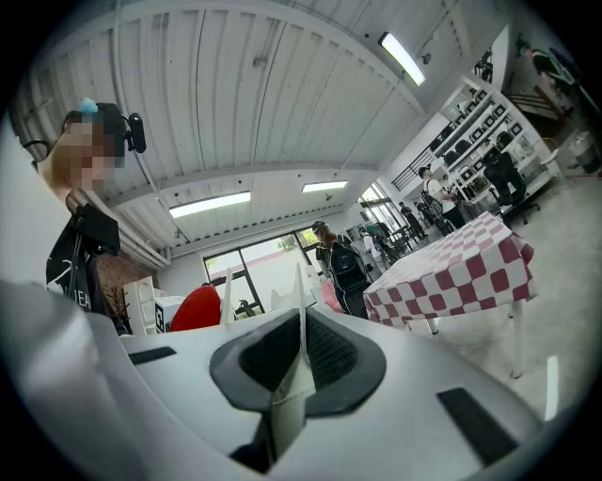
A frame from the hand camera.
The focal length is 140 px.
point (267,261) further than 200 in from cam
Nope.

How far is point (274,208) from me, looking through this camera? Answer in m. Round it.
3.20

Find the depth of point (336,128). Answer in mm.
1930

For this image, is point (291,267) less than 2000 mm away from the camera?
Nope.

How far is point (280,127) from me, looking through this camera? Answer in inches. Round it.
62

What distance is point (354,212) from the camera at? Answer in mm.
5093

